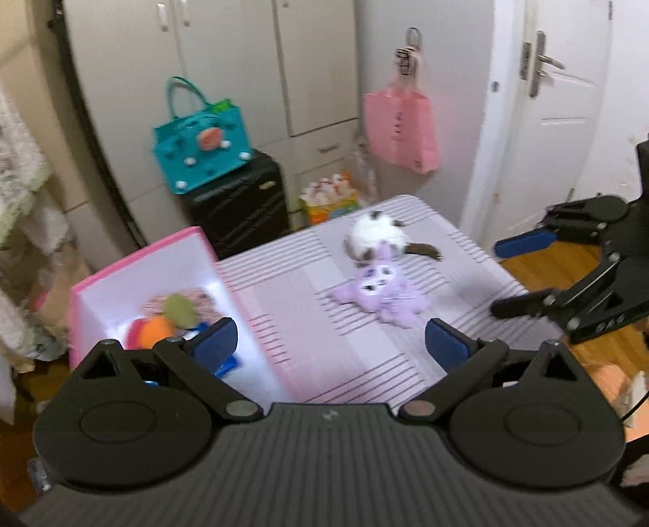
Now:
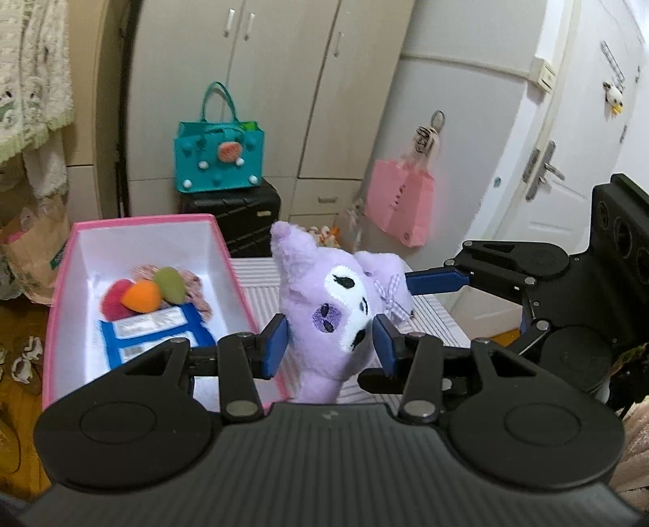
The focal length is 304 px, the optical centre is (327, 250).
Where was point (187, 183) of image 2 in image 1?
[180, 184]
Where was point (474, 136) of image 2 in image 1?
[456, 44]
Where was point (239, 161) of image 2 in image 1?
[225, 144]
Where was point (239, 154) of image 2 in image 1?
[221, 137]
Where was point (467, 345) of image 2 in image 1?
[505, 278]
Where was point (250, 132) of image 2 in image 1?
[225, 112]
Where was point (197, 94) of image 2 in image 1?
[159, 96]
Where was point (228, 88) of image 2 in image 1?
[187, 78]
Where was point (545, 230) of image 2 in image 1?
[558, 124]
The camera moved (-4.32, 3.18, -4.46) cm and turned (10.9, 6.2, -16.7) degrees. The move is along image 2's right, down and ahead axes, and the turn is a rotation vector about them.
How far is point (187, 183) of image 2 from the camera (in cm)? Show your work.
Match in image 1: (180, 184)
Lens distortion: too large to triangulate
Estimated depth ≈ 89.1 cm
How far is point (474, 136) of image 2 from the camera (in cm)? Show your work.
Match in image 1: (456, 44)
Lens distortion: too large to triangulate
Estimated depth ≈ 86.3 cm
